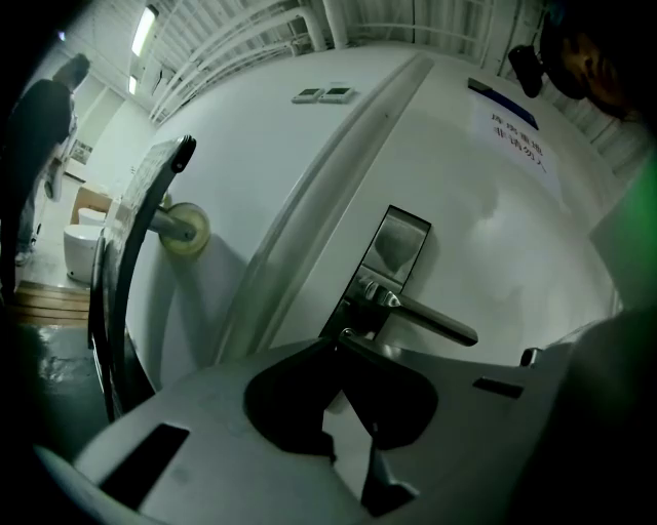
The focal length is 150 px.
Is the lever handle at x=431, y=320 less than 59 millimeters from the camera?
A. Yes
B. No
B.
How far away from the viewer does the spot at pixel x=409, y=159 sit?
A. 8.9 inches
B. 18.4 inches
A.
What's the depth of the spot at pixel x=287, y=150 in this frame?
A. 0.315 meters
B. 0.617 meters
A.
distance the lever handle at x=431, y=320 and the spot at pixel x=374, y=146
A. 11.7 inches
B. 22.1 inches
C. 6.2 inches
A.
